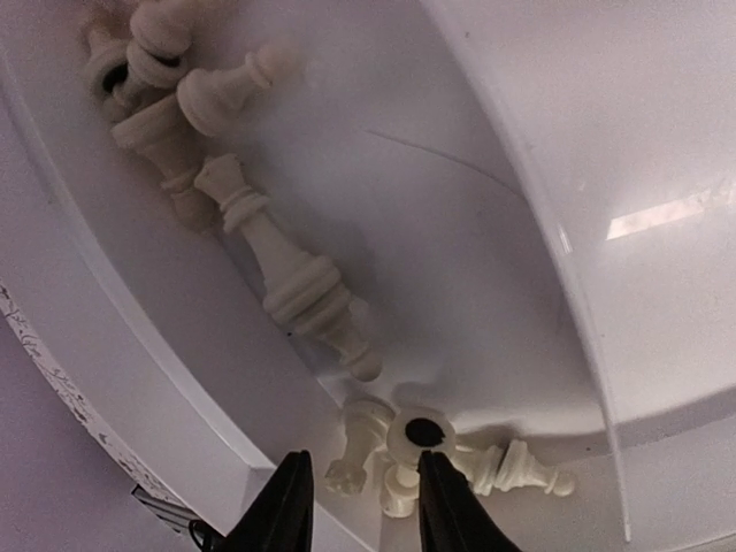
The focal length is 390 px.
point [573, 120] depth from viewpoint = 6.0 centimetres
farther of point [151, 178] and point [506, 76] = point [151, 178]
point [44, 109] depth from viewpoint = 6.7 centimetres
